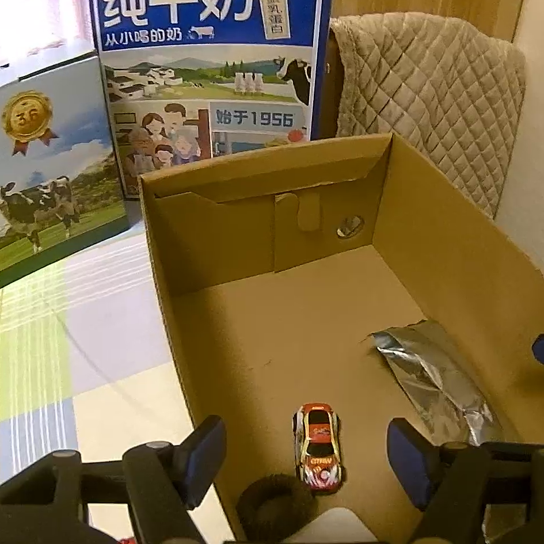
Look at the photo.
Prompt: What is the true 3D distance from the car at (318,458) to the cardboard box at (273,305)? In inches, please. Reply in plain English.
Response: Estimated: 6.0 inches.

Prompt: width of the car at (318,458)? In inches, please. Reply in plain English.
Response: Roughly 1.2 inches.

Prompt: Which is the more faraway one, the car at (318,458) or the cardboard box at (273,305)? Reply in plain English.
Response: I think the cardboard box.

